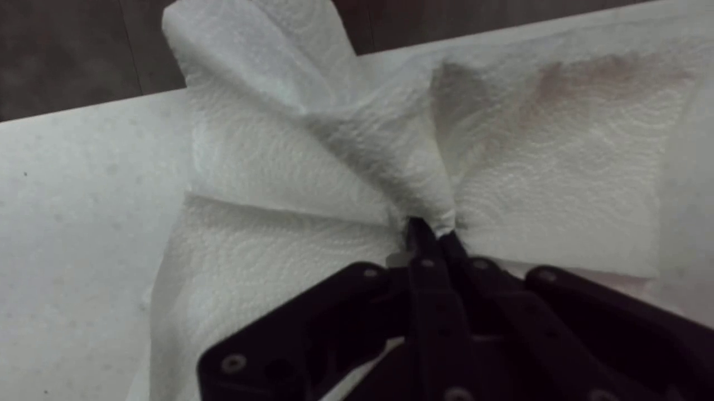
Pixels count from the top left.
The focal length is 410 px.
Along the camera's viewing axis, pixel column 430, row 152 is 15 cm out.
Between pixel column 304, row 299 and pixel column 581, row 206, the greater distance from the camera belongs to pixel column 581, row 206.
Pixel column 379, row 206 lies at roughly 16 cm from the camera.
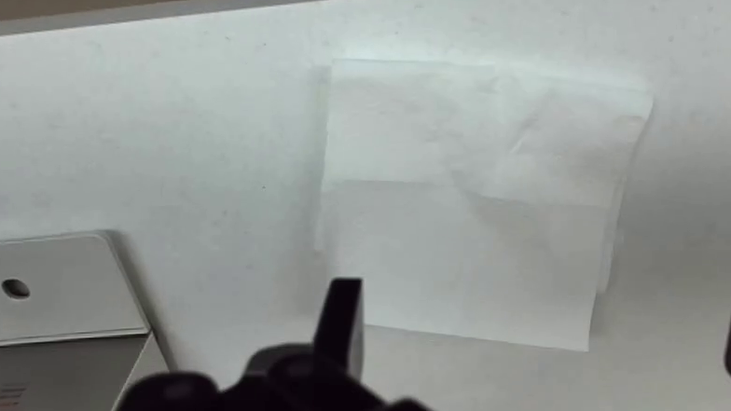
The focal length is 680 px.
Along the camera's viewing axis, pixel column 189, row 250 is 56 cm out.
Between pixel column 93, row 321 and pixel column 684, row 191, the greater distance from the camera belongs to pixel column 93, row 321.
Pixel column 459, row 161 lies at roughly 49 cm from the camera.
